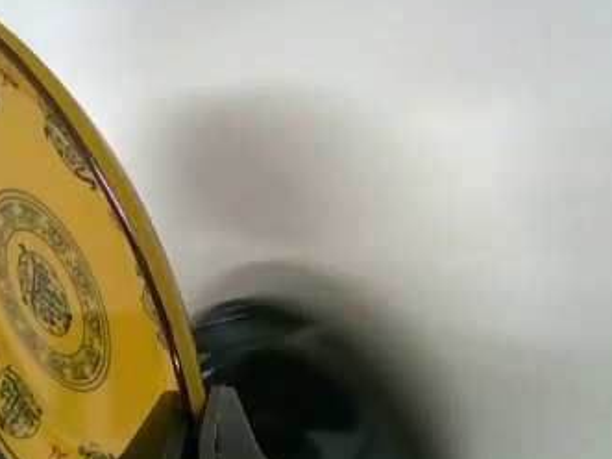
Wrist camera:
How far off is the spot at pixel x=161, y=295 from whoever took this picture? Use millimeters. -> about 126 millimeters
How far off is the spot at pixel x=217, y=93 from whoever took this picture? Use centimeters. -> about 30.7 centimeters
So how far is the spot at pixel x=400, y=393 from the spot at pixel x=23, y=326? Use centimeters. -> about 14.2 centimeters
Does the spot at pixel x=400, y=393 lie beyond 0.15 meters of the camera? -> yes
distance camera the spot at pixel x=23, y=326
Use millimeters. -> about 188 millimeters
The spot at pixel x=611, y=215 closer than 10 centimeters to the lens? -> no
